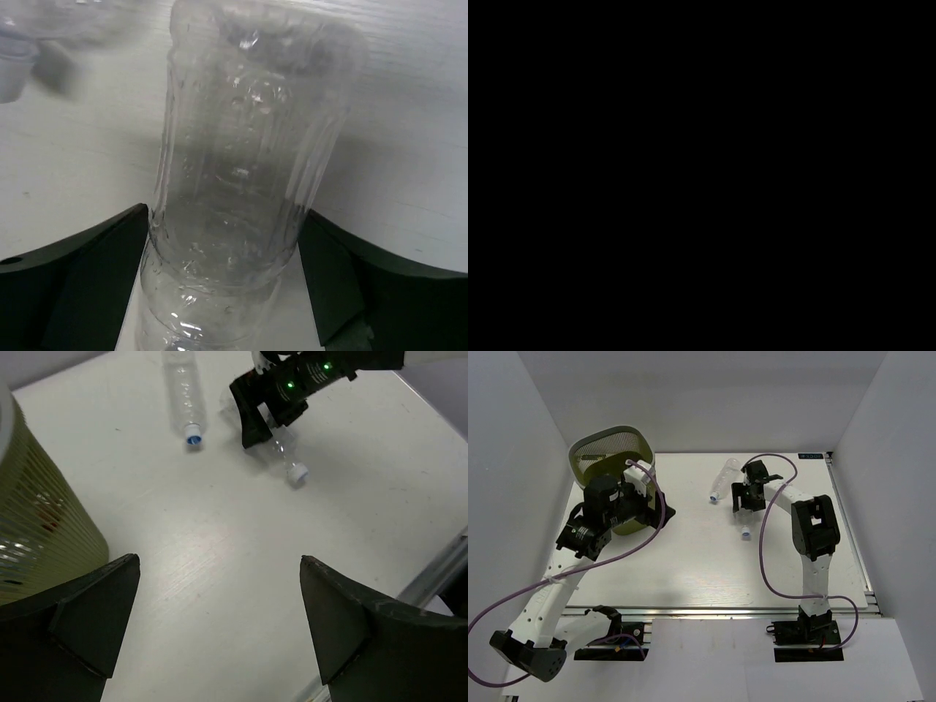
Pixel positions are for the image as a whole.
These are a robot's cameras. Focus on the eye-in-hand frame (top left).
What distance lies between the white-capped bottle @ (x=241, y=184) and the tips of the gripper in mm?
Answer:
about 18 mm
